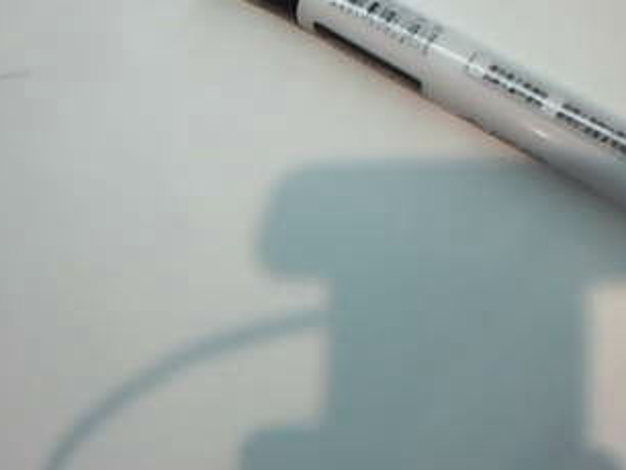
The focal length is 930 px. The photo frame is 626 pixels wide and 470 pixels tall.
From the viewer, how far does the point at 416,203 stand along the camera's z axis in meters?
0.199

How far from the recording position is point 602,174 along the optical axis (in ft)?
0.576

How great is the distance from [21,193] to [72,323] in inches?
1.37

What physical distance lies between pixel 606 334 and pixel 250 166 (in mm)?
86

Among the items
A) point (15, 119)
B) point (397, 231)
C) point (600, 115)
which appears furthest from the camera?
point (15, 119)

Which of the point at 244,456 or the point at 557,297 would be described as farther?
the point at 244,456

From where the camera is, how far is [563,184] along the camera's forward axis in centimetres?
18.9

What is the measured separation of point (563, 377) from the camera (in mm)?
189

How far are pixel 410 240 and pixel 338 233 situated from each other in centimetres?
1.6

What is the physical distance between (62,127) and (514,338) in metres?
0.118

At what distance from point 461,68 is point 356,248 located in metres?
0.046

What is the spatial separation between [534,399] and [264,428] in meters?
0.060

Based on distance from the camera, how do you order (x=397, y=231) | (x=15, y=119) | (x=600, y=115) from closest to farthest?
1. (x=600, y=115)
2. (x=397, y=231)
3. (x=15, y=119)

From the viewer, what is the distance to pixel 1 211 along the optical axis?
0.232 m

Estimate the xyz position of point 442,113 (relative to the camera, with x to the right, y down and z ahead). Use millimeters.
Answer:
(28, -26, 198)

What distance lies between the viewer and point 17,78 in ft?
0.761

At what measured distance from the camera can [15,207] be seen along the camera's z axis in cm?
23.1

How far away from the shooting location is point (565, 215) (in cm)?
18.9

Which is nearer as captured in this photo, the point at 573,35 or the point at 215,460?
the point at 573,35

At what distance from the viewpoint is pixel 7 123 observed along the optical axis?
0.233 metres

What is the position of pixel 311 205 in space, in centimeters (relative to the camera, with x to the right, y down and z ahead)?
(0.0, -0.7, 20.7)

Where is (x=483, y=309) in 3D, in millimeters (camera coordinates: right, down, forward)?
(36, 16, 194)
